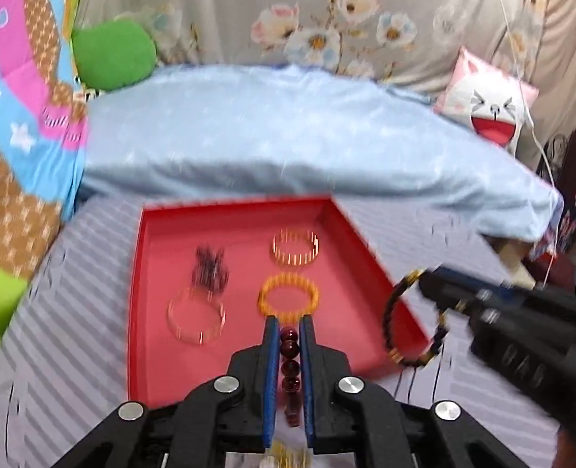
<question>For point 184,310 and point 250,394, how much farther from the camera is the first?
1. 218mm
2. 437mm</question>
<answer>1.</answer>
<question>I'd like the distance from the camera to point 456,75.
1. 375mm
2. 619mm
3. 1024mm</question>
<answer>3.</answer>
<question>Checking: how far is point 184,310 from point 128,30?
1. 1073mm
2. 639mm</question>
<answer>1.</answer>
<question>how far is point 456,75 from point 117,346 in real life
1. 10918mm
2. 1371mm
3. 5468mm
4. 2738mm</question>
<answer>2.</answer>
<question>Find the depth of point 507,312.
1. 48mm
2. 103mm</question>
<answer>2.</answer>
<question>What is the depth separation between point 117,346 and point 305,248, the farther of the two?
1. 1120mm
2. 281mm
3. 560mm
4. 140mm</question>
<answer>4.</answer>
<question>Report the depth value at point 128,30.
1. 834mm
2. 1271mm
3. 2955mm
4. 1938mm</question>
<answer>1.</answer>
